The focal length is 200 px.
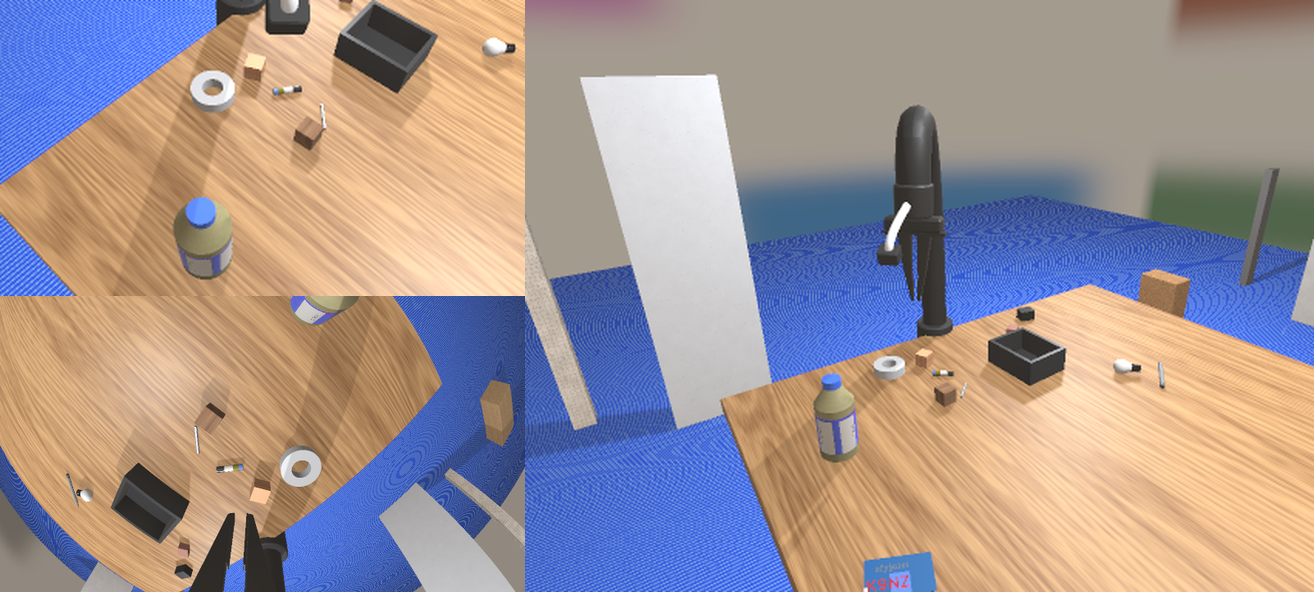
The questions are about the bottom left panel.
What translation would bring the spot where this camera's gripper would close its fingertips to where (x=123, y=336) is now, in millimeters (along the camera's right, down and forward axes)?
(-214, -225, 116)

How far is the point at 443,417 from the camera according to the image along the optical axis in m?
1.209

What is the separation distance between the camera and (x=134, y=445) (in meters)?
0.318

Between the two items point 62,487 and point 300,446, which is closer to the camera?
point 300,446

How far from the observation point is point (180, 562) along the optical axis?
1.430ft

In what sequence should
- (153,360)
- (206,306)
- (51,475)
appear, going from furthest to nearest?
(51,475), (153,360), (206,306)

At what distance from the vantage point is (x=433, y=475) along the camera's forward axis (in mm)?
1411

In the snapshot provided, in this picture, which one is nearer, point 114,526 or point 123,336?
point 123,336

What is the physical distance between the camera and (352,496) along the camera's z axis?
1.434 metres

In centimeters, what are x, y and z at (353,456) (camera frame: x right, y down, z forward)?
(16.1, 2.1, 33.5)

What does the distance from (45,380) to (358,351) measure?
641 mm

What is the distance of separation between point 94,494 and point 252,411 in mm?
422

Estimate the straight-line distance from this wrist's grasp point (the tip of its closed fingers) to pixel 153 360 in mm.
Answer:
273

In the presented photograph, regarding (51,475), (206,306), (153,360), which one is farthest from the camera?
(51,475)

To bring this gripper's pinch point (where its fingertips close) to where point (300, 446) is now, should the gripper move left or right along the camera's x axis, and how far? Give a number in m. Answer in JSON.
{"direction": "right", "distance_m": 0.076}

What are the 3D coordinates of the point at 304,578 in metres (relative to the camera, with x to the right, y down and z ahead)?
(0.451, 1.431, 1.826)

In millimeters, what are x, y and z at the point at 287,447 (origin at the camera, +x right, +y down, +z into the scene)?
(40, 5, 326)

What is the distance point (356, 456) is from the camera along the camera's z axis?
1.101 feet

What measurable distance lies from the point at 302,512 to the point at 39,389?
2.187 ft

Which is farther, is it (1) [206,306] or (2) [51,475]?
(2) [51,475]

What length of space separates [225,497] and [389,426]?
327mm

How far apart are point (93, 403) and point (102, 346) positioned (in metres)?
0.108

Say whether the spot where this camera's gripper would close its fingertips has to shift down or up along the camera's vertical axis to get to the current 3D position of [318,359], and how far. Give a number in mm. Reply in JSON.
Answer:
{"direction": "up", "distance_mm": 173}

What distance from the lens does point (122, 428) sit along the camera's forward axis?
1.004 feet

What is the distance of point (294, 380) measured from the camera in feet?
0.945

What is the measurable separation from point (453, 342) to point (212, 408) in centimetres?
190.6

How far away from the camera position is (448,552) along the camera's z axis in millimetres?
808
